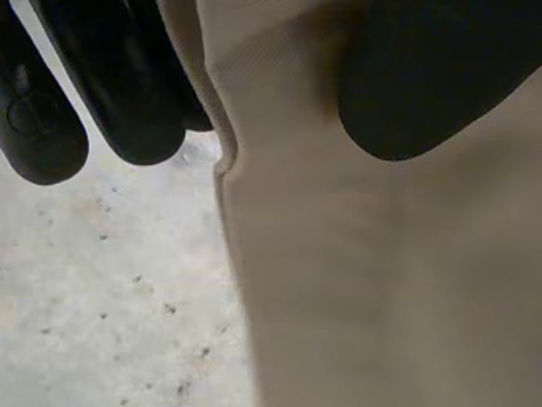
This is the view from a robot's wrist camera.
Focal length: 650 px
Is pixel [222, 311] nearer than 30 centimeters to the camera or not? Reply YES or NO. NO
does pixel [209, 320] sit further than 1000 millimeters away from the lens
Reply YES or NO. NO
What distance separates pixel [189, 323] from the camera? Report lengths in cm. approximately 64.9 centimeters
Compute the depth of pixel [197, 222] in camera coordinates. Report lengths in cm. approximately 73.4 centimeters
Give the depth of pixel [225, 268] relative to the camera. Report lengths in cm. approximately 68.6 centimeters
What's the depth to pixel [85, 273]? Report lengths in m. approximately 0.704 meters
